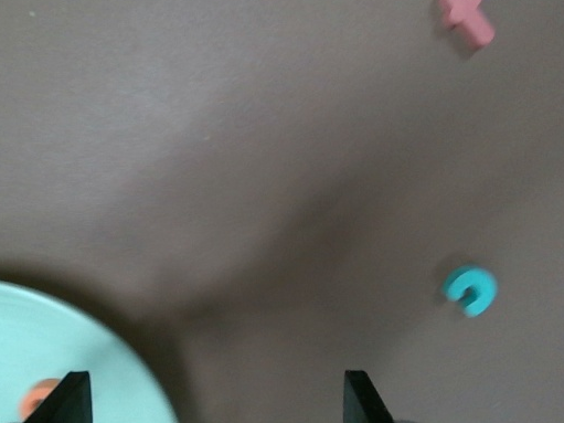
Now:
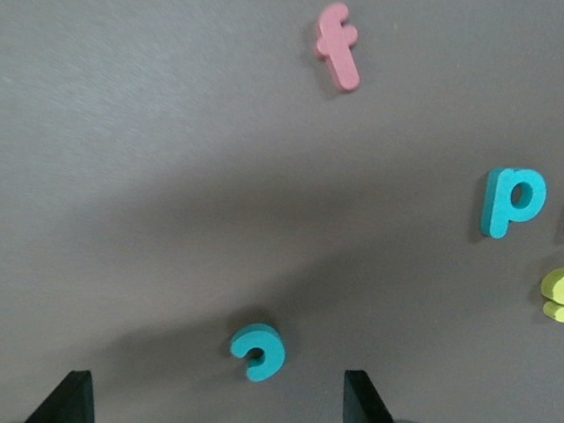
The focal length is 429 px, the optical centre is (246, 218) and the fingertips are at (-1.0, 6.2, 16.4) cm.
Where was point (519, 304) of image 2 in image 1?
out of view
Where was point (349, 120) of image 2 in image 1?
[490, 71]
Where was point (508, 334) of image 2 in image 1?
out of view
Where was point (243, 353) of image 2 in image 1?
[459, 291]
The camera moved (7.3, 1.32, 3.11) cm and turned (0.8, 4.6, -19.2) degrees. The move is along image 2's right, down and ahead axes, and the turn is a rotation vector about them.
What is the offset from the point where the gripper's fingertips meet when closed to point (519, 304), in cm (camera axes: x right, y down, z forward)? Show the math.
Same point in image 1: out of view, so can't triangulate
Depth ≈ 20.6 cm
Right of the camera ≈ 13.3 cm
Down from the camera ≈ 4.2 cm
Offset = (right, down, depth) - fingertips = (13.3, 4.2, 20.6) - (-1.0, 6.2, 16.4) = (14.3, -2.0, 4.2) cm
Is that point where the fingertips would close? no
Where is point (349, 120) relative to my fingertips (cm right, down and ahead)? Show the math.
Same point in image 1: (490, 71)
Lens distortion: small
Corrected for the turn = (490, 71) rotated by (-0.8, -4.6, 19.2) degrees = (478, 162)
Parallax in x = 478 - 349 = 129 px
Pixels from centre = 478 - 246 = 232 px
Depth = (focal length · move right - pixels from centre · move ahead) / parallax = (429 · 7.3 - 232 · 3.11) / 129 = (3131.7 - 721.52) / 129 = 2410.18 / 129 = 18.7 cm
Right of the camera = (x - centre x) · depth / focal length = (349 - 246) · 18.7 / 429 = 4.5 cm
Down from the camera = (y - centre y) · depth / focal length = (120 - 218) · 18.7 / 429 = -4.3 cm
Offset = (right, down, depth) - fingertips = (4.5, -4.3, 18.7) - (-1.0, 6.2, 16.4) = (5.5, -10.5, 2.3) cm
Is that point where the fingertips would close? no
